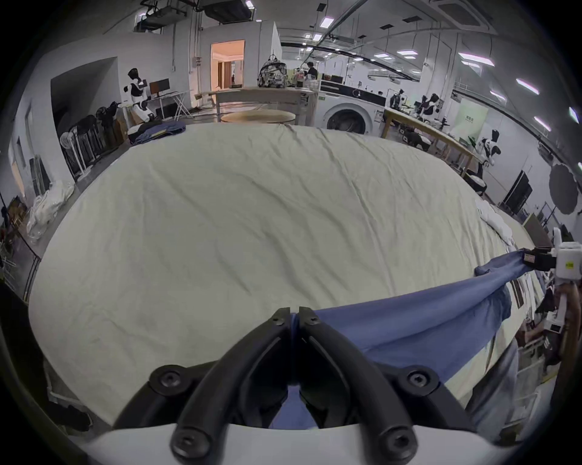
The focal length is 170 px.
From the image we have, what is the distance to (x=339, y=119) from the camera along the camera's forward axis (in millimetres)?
1216

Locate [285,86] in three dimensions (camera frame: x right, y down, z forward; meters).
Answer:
(-0.049, -1.286, 1.157)

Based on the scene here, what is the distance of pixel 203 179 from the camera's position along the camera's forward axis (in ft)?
1.237

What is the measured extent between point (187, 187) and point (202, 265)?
22.4cm

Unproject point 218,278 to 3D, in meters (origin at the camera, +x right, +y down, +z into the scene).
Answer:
(-0.105, 0.066, 0.230)

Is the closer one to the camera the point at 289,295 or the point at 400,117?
the point at 289,295

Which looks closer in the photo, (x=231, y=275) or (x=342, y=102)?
(x=231, y=275)

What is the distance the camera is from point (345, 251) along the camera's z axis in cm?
29.0

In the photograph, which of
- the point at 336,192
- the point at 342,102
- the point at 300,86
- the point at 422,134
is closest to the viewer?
the point at 336,192

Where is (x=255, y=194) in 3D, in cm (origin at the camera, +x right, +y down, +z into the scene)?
(-7.7, -8.1, 35.5)

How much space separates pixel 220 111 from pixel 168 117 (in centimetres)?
384.7

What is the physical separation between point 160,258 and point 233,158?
34.7 centimetres

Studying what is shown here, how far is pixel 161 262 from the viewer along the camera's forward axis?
227mm

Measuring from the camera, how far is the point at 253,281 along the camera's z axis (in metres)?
0.235

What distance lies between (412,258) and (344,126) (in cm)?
139.6

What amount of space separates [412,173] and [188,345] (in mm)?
823

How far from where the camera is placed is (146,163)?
424mm

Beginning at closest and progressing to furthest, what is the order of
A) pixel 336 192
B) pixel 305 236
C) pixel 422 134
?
pixel 305 236, pixel 336 192, pixel 422 134

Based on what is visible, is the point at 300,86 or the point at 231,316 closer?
the point at 231,316

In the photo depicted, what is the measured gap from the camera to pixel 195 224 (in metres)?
0.285

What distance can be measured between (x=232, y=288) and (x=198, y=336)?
83mm

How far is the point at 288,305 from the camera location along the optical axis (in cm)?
22.0

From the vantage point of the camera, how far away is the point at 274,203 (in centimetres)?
34.3
